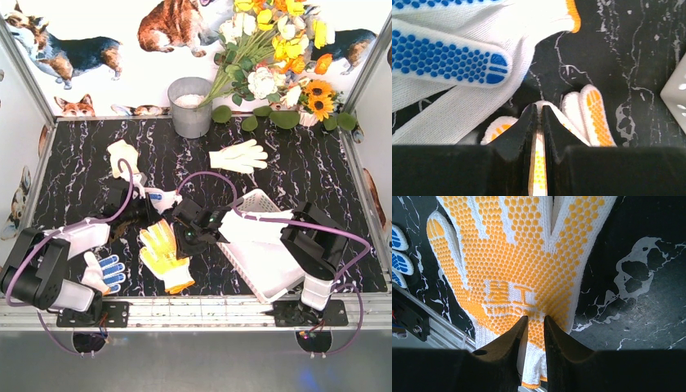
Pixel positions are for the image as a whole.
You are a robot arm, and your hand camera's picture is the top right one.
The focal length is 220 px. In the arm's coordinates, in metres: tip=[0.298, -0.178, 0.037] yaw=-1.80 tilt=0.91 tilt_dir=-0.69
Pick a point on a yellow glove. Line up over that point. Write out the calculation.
Yellow glove: pixel (596, 114)
Going straight down, the gripper lands at: (522, 103)
Error right in the picture ≈ 0.059 m
Error up in the picture ≈ -0.012 m
Picture right, in the arm's axes = (cos(yaw), sin(yaw)) = (cos(-1.80), sin(-1.80)) = (-0.227, -0.974)
Picture up, in the arm's axes = (-sin(yaw), cos(yaw)) = (0.974, -0.227)
Move = error right × picture right + error up × picture up = 0.059 × (-0.227, -0.974) + (-0.012) × (0.974, -0.227) = (-0.025, -0.055) m
New position = tip + move = (0.298, -0.178) + (-0.025, -0.055) = (0.273, -0.233) m
Length of the move = √((-0.025)² + (-0.055)²) = 0.060 m
Lined up before the move (within 0.02 m)? 0.060 ≥ 0.02, so no
